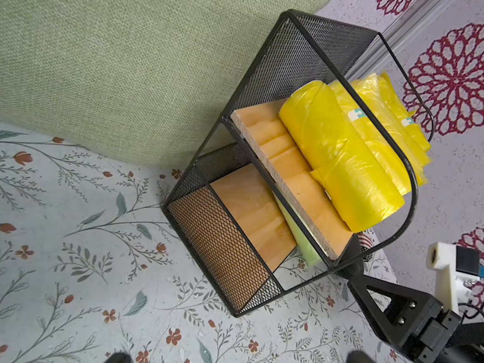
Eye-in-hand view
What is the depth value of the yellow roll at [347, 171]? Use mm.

237mm.

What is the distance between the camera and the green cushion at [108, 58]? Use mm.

213mm.

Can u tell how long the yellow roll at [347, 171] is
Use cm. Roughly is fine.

13cm.

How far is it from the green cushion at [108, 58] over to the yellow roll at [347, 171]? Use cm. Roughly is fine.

21cm.

